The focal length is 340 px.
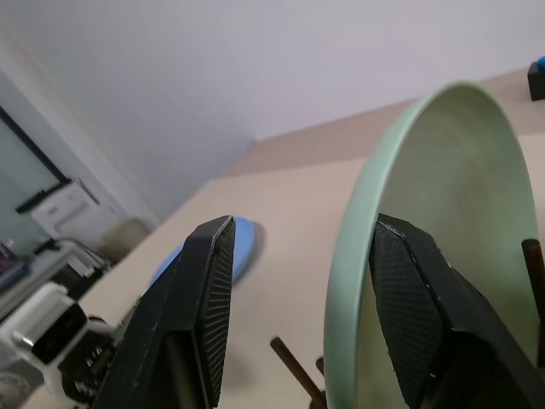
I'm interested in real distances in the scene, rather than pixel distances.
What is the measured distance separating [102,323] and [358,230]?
0.280 metres

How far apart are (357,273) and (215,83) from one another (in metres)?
0.875

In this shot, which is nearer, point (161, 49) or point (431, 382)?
point (431, 382)

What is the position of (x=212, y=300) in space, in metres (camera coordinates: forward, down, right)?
(0.068, 0.019, -0.011)

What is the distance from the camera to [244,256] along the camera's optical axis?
465 millimetres

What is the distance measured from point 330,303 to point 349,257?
1.3 centimetres

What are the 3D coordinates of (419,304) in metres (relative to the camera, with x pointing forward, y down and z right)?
(0.067, 0.020, 0.030)

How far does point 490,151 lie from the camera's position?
0.561 ft

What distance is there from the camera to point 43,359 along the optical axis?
23.2 centimetres

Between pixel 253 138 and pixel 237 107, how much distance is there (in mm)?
96

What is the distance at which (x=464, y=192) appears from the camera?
17.3 centimetres

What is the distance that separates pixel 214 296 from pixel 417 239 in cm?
4.6

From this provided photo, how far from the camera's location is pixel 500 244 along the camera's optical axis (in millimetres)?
184

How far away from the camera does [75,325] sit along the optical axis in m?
0.253

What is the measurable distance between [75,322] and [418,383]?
262mm

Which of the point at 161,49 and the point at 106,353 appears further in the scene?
the point at 161,49

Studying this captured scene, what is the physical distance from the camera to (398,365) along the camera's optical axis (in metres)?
0.074

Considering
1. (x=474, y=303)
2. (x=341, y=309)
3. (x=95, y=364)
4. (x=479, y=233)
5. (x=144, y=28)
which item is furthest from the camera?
(x=144, y=28)

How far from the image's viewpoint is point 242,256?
18.50 inches

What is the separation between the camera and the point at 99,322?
0.287 m

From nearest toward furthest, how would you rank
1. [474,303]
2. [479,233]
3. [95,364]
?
[474,303] → [479,233] → [95,364]

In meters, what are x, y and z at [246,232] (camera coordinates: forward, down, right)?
(0.514, 0.043, -0.033)

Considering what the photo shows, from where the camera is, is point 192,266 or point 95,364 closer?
point 192,266
